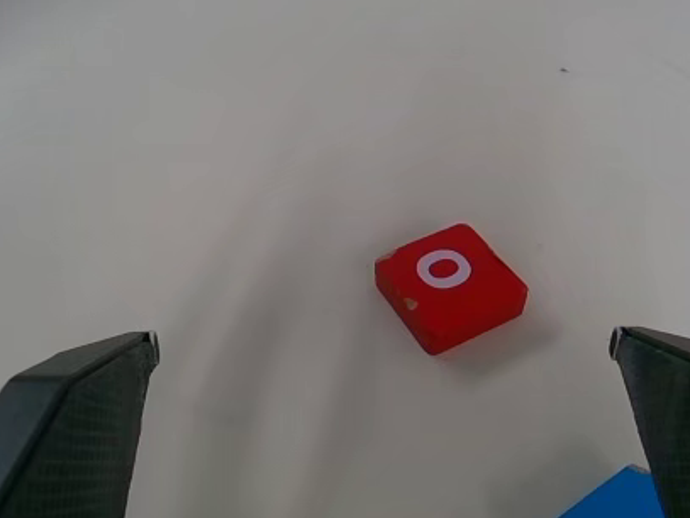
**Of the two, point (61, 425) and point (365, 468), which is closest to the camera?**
Looks like point (61, 425).

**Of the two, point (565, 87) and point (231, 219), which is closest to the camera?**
Looks like point (231, 219).

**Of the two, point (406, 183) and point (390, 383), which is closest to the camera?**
Looks like point (390, 383).

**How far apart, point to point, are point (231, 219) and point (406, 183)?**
I'd say 5.8 centimetres.

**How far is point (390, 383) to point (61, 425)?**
Roughly 10.5 centimetres.

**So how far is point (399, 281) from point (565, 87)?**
roughly 12.8 centimetres

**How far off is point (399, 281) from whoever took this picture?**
17.5 centimetres or so.

